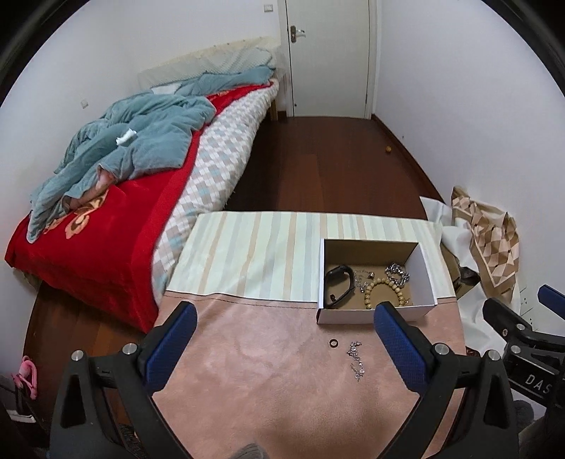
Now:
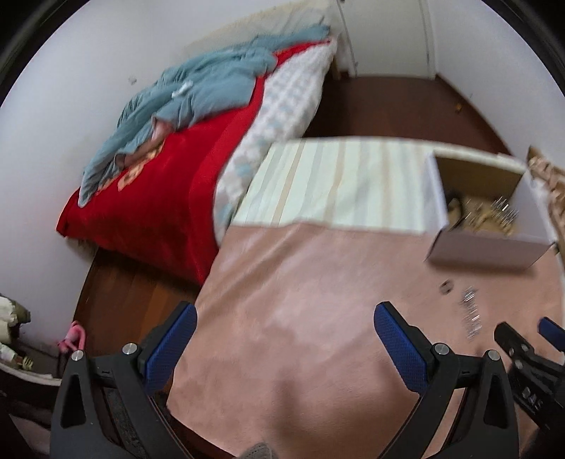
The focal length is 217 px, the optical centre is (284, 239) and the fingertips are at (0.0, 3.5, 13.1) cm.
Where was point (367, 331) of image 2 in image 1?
[272, 376]
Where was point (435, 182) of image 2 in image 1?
[321, 264]
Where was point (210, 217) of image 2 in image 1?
[149, 284]
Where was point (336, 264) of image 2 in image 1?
[247, 327]
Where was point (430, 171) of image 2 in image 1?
[320, 252]
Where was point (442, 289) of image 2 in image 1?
[330, 344]
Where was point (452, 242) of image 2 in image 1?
[333, 315]
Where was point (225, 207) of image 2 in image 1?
[161, 276]
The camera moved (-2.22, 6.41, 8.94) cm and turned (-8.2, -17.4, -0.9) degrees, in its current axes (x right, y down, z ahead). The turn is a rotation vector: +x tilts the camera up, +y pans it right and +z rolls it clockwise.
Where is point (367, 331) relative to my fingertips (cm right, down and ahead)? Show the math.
Same point in image 1: (272, 376)
Lens distortion: too large to triangulate
Depth by eye ~ 20.2 cm
Right of the camera ~ 8.8 cm
Down from the camera ~ 9.7 cm
From the fingertips = (right, down, depth) - fingertips = (8.8, 9.7, 20.2) - (0.0, 3.5, 13.1) = (8.8, 6.2, 7.1) cm
Would closing now pinch that exact spot? no
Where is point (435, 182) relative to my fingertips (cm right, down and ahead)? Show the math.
Same point in image 1: (321, 264)
Lens distortion: too large to triangulate
Depth by eye ~ 18.9 cm
Right of the camera ~ 16.6 cm
Down from the camera ~ -6.3 cm
From the fingertips = (right, down, depth) - fingertips = (16.6, -6.3, 18.9) - (0.0, 3.5, 13.1) = (16.6, -9.8, 5.8) cm
Would closing now pinch that exact spot? no
